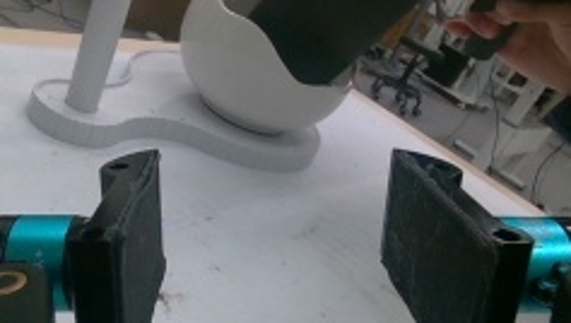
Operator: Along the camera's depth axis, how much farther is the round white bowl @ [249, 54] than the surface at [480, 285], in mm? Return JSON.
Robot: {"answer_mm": 264}
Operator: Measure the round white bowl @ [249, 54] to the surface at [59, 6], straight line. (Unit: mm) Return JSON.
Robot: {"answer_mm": 2339}
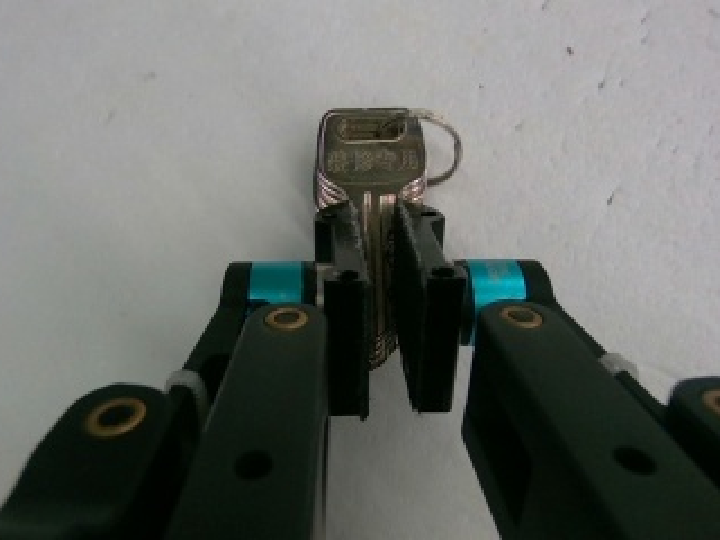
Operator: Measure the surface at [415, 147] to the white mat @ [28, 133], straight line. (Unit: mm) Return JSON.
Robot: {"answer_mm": 92}
